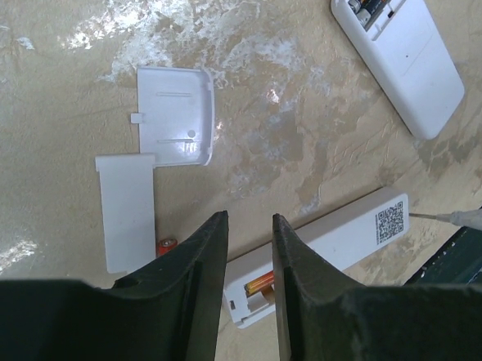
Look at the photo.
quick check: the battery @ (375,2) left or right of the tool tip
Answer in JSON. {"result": "right"}
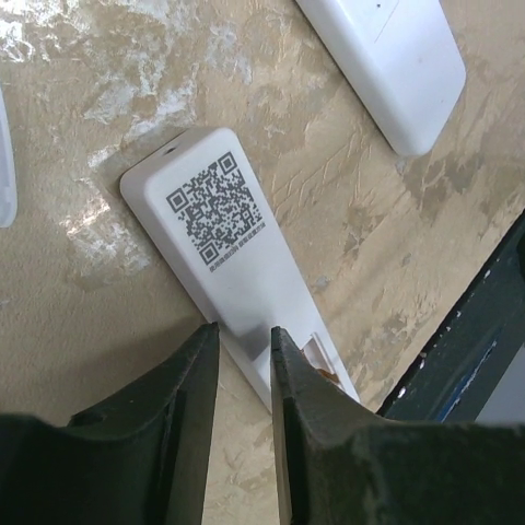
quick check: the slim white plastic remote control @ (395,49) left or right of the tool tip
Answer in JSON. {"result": "right"}
